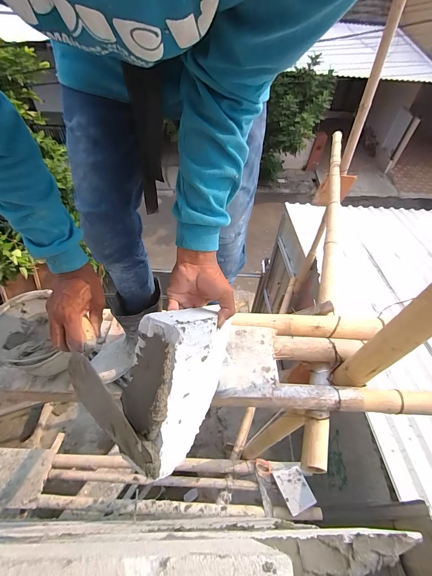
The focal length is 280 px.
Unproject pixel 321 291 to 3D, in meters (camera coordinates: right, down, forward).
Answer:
(0.454, 0.015, 1.210)

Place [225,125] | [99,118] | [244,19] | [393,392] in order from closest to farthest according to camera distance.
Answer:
[244,19], [225,125], [99,118], [393,392]

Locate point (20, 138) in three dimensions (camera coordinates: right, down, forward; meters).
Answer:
(-0.231, -0.177, 0.330)

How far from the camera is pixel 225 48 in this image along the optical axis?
25.4 cm

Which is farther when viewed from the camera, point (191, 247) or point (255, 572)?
point (191, 247)

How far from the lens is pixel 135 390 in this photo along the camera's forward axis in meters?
0.350

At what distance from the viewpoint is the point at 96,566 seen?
22.6 cm

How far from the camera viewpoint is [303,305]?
2.710m

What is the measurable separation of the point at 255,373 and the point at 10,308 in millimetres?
725

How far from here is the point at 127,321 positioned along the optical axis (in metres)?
0.697

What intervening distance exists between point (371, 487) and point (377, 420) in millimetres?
396

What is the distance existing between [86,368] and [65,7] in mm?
351

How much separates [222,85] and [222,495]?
2265 mm

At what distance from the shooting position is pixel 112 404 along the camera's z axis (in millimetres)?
348

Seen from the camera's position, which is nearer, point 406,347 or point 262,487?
point 406,347

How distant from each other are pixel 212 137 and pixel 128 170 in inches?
8.09

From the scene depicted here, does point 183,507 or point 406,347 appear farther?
point 183,507

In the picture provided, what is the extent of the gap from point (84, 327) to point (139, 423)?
0.173 meters

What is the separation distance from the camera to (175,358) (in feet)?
1.064

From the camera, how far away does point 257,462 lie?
6.566 ft

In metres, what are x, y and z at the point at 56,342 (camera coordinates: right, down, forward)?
(-0.234, 0.080, 0.410)

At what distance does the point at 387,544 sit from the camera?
394 millimetres

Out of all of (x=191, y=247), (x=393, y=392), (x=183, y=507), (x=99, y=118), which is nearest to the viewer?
(x=191, y=247)
